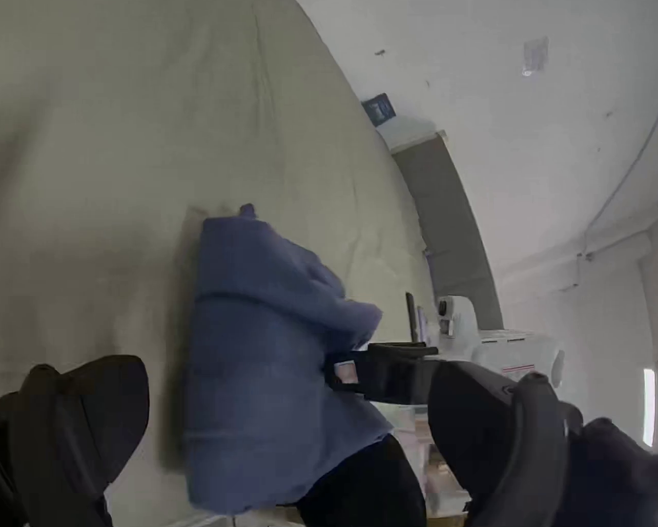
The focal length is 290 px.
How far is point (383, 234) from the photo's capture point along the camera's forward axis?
69.3 cm

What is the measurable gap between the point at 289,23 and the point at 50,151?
63.8 centimetres

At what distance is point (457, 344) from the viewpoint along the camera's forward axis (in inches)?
9.59

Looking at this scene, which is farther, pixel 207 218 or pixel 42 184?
pixel 207 218

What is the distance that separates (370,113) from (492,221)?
6.761 ft

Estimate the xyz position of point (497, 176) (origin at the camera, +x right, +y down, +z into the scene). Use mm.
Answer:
(1329, -633, 1971)

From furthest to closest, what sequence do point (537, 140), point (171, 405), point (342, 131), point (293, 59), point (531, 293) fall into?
point (531, 293) → point (537, 140) → point (342, 131) → point (293, 59) → point (171, 405)

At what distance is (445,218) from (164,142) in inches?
51.68

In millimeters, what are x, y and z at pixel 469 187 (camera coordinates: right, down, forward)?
(1107, -564, 2064)

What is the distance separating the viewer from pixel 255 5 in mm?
332

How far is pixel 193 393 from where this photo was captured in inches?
5.31

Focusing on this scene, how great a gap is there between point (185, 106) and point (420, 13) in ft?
3.851

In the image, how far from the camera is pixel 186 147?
0.170 metres

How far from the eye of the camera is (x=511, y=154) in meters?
1.730

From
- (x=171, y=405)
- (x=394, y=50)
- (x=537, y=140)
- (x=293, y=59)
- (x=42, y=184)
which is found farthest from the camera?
(x=537, y=140)

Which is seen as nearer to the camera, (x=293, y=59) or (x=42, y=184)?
(x=42, y=184)

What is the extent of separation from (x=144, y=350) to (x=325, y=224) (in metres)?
0.284

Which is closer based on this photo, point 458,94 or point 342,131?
point 342,131

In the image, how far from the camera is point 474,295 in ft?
3.768

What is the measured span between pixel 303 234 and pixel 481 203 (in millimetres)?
2512

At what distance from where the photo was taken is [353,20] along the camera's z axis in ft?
2.755

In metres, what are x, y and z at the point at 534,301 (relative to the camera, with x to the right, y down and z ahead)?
(3.284, 0.678, 3.924)

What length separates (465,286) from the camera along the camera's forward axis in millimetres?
1172
